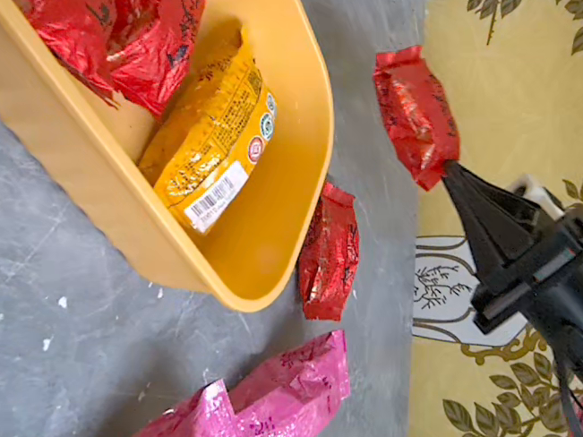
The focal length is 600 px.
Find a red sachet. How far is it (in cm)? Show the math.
Position in the image: (410, 93)
Endpoints: (393, 52), (440, 180)
Size in the image = √((440 - 393)² + (180 - 52)²) = 136 px
True size ≈ 9.4 cm
Depth = focal length × true size / size in the image = 600 × 9.4 / 136 = 41.5 cm
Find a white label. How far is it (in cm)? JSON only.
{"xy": [225, 186], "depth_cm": 33.4}
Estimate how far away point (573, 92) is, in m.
0.781
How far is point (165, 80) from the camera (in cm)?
30.3
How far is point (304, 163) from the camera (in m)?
0.375
